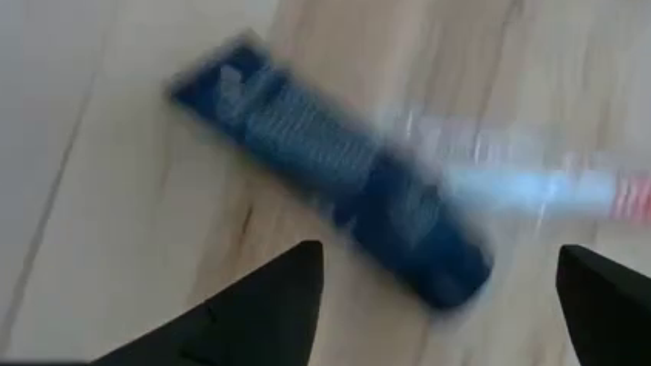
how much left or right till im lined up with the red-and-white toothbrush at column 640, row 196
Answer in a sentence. It's 0.077m right.
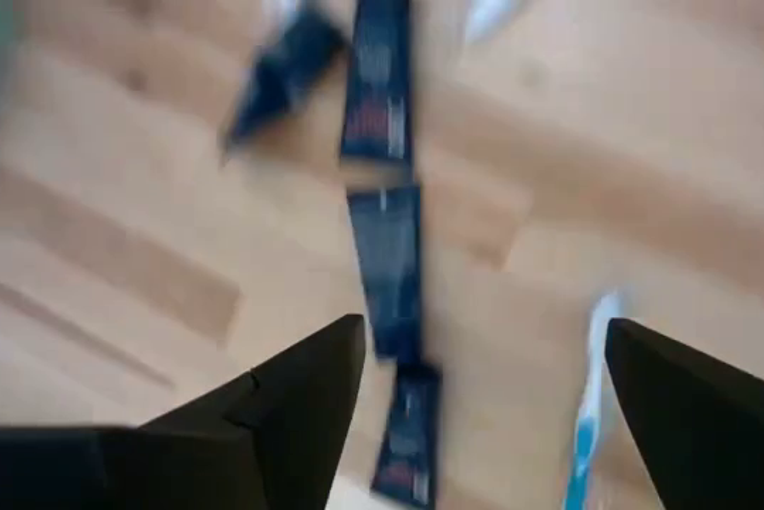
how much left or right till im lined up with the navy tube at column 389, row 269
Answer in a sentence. It's 0.041m left.
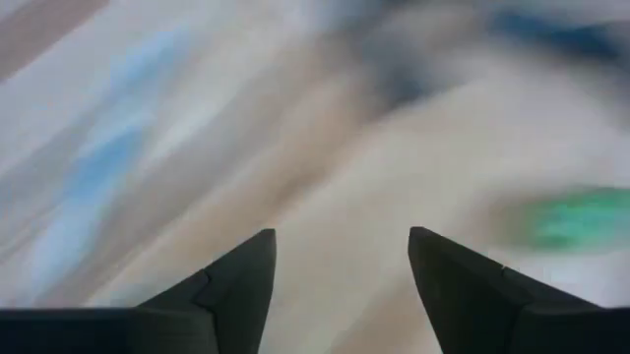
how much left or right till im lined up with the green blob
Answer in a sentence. It's 0.228m right.
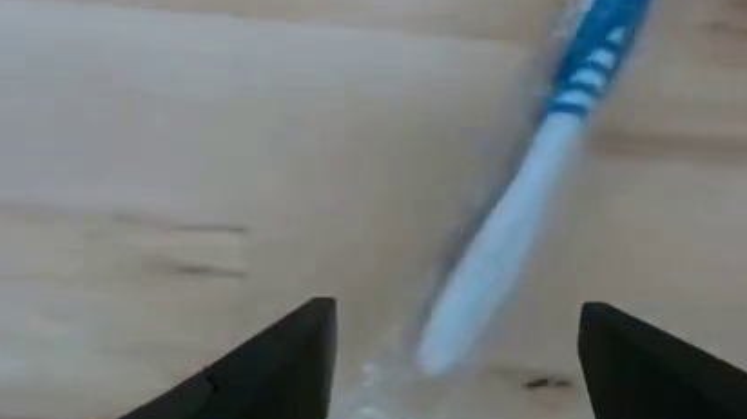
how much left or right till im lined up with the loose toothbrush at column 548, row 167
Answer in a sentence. It's 0.019m right.
